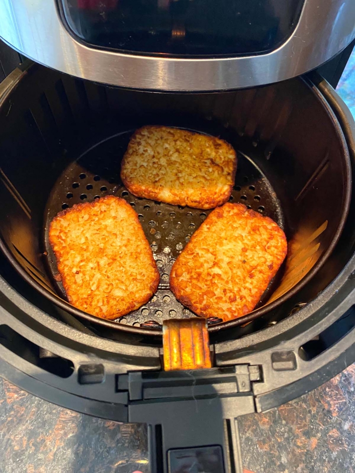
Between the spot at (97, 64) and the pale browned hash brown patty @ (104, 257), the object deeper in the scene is the pale browned hash brown patty @ (104, 257).
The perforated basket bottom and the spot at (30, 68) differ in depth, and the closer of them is the spot at (30, 68).
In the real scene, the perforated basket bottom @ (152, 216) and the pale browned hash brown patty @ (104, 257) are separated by 55 millimeters, point to point.
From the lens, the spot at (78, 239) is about 340 millimeters away.
